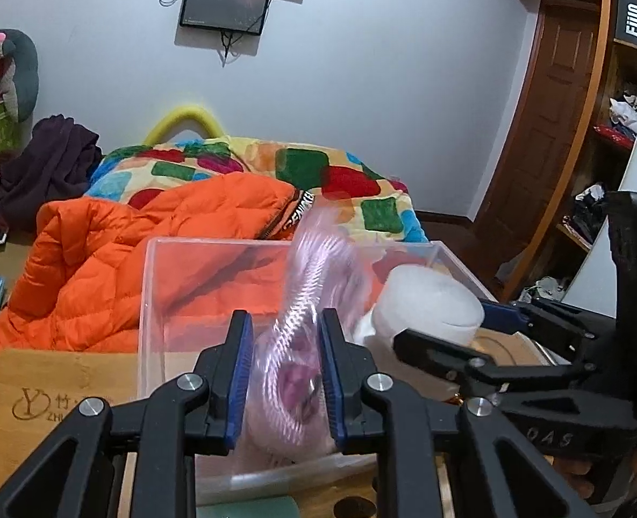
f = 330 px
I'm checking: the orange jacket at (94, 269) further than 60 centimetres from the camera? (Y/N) N
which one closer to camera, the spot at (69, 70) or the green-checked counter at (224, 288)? No green-checked counter visible
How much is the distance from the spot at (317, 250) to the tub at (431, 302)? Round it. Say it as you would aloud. Seven centimetres
